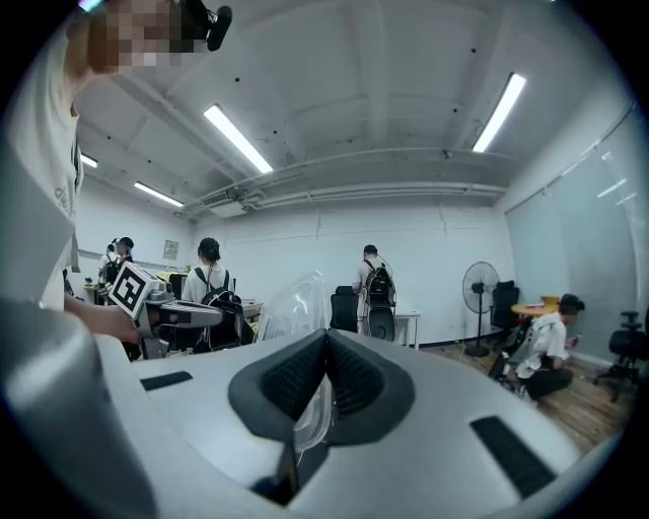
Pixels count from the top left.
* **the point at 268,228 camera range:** 337.5cm
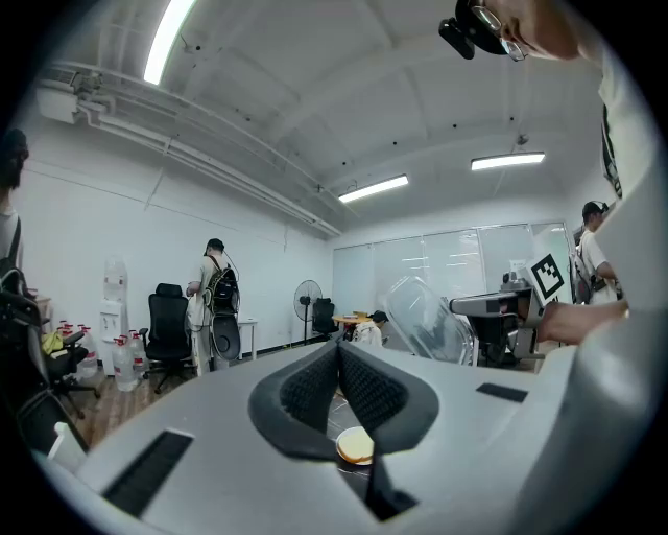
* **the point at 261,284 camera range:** 263.8cm
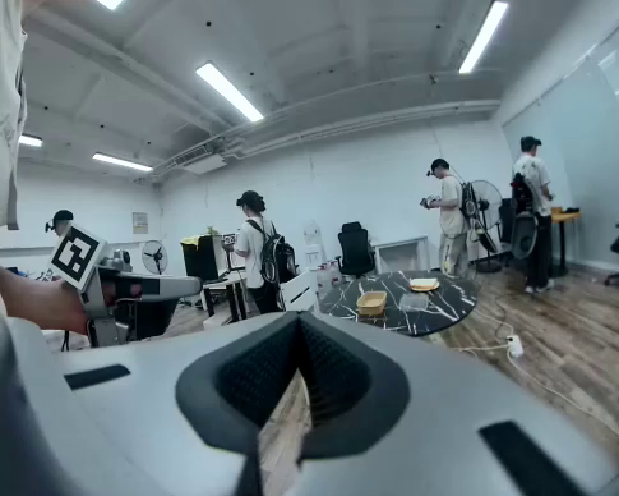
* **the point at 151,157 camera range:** 342.5cm
